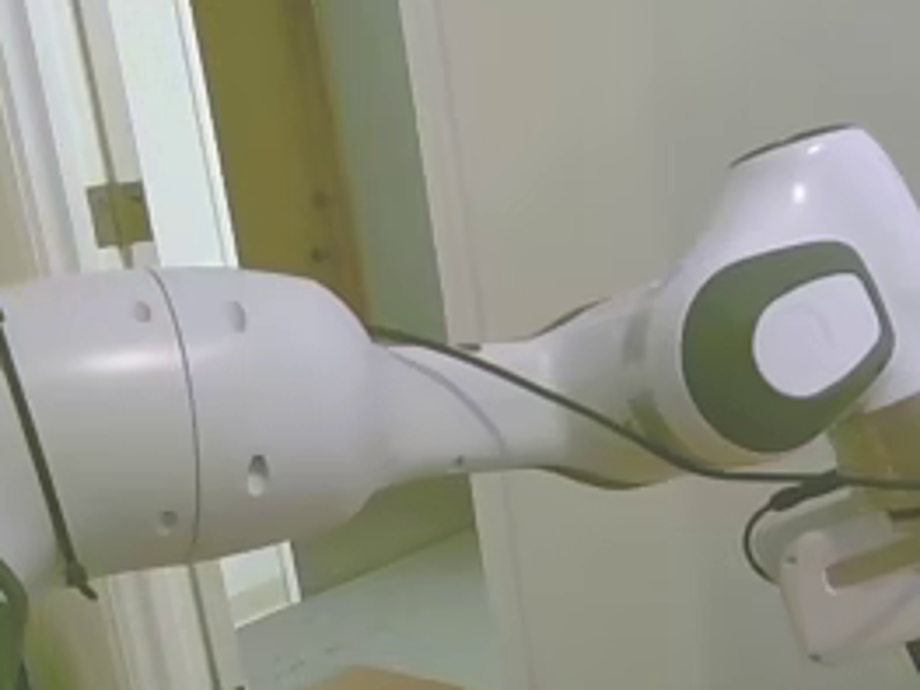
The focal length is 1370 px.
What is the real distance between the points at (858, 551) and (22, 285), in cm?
41.9
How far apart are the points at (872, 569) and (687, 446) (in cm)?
14.6
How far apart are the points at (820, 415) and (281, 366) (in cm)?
24.0
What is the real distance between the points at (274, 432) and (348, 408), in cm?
3.1
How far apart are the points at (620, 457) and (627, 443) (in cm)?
1.7
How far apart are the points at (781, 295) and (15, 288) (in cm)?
30.2
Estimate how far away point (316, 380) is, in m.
0.481
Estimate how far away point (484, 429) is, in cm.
64.7
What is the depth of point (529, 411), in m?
0.665
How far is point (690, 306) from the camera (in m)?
0.582
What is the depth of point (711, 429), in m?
0.587
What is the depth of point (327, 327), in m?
0.492
